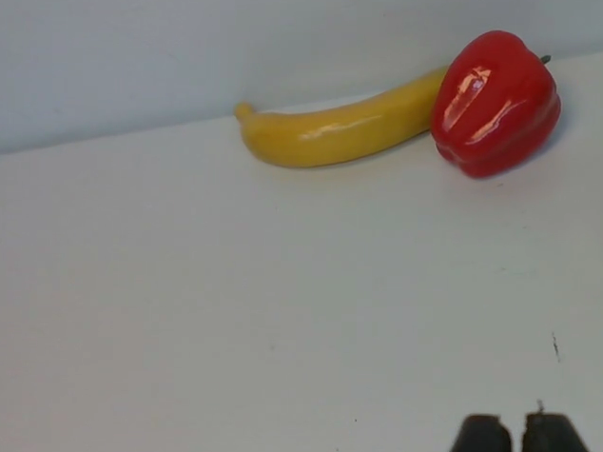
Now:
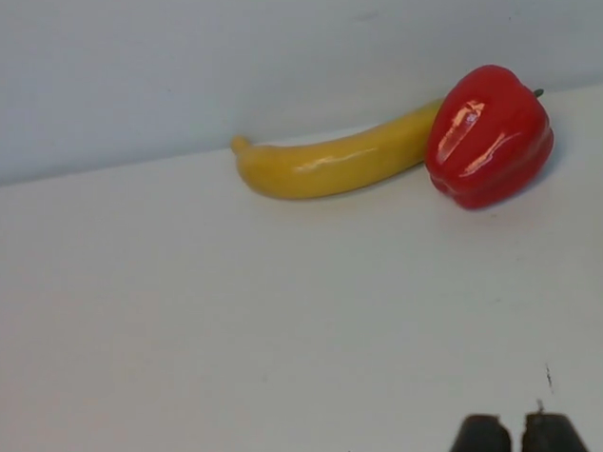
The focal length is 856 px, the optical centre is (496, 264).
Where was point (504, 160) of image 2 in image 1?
[511, 127]
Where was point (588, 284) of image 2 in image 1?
[595, 252]
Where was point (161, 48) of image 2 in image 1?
[163, 13]
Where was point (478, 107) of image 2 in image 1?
[485, 73]
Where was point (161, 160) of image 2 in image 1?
[164, 128]
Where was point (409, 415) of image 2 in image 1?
[415, 383]
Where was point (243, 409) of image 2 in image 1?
[250, 377]
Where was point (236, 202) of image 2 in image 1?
[240, 170]
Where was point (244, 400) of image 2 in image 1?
[251, 368]
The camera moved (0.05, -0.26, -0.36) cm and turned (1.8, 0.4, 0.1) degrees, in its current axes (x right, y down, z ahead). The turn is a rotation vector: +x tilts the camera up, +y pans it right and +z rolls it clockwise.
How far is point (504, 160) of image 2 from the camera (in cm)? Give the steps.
In image 1: (511, 127)
Lens distortion: small
Corrected for the turn = (511, 127) rotated by (-1.8, -0.4, -0.1) degrees = (505, 154)
Shift in y = 154 - 160 = -6 px, too small to triangulate
Depth by eye ≈ 55.5 cm
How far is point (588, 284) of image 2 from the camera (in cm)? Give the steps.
In image 1: (595, 252)
Lens distortion: small
Corrected for the turn = (595, 252) rotated by (-1.8, -0.4, -0.1) degrees = (589, 279)
Shift in y = 279 - 284 = -5 px, too small to triangulate
Depth by eye ≈ 53.6 cm
